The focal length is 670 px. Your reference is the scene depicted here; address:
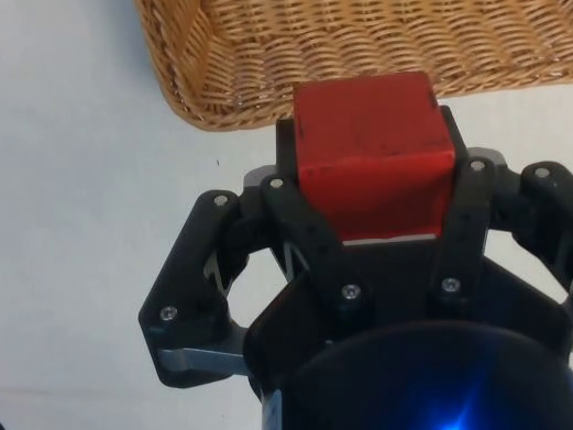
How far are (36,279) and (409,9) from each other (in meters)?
0.38

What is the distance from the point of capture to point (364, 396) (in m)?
0.11

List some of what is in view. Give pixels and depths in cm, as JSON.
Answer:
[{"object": "cube", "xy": [371, 155], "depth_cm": 18.0}]

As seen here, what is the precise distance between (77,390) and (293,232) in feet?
2.02

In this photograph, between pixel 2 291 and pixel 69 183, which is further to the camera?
pixel 2 291

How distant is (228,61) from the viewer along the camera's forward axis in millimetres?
426

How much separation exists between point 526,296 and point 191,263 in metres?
0.08

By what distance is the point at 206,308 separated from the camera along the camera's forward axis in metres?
0.15

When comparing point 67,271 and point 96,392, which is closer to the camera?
point 67,271

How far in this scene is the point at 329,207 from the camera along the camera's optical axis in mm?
189

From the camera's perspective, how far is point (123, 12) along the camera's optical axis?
16.78 inches

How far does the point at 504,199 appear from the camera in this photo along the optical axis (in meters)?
0.18

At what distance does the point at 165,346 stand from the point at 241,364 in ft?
0.06

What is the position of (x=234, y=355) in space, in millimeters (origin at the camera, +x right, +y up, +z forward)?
(-12, -32, 150)

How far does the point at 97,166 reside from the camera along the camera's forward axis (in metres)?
0.51

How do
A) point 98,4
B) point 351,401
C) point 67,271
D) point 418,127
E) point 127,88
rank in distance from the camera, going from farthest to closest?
1. point 67,271
2. point 127,88
3. point 98,4
4. point 418,127
5. point 351,401

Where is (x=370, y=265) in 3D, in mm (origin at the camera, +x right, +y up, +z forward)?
(19, -11, 151)

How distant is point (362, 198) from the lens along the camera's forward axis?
187mm
